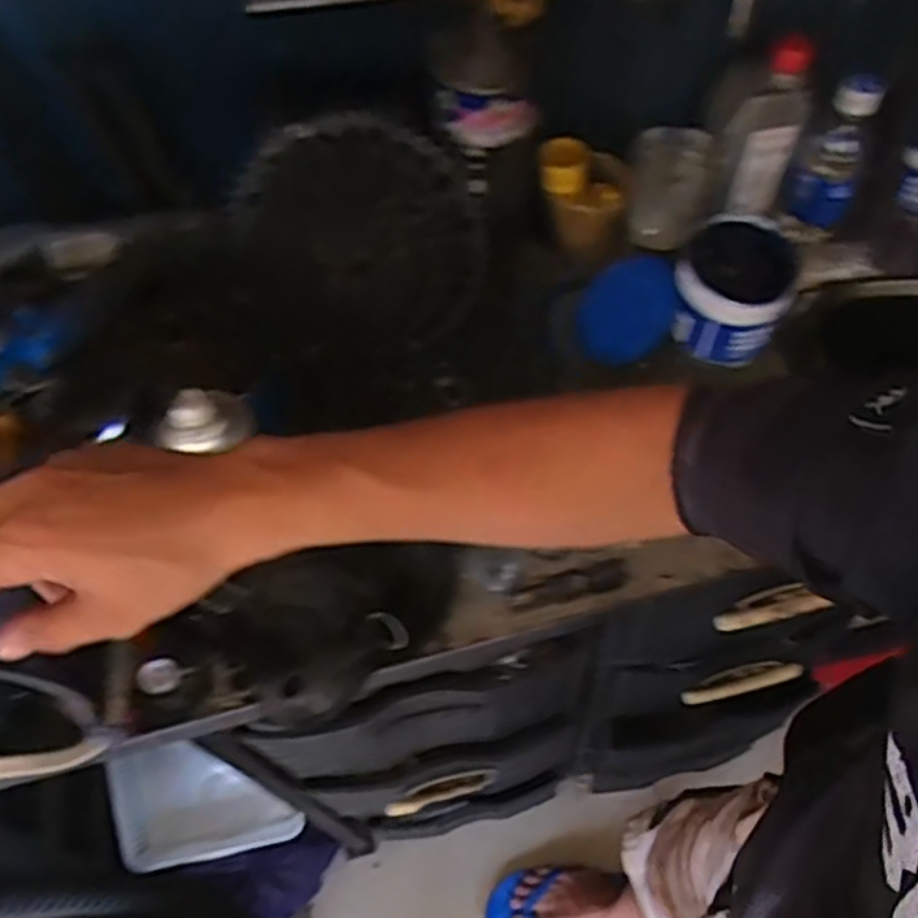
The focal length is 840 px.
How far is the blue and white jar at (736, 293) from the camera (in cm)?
75.1
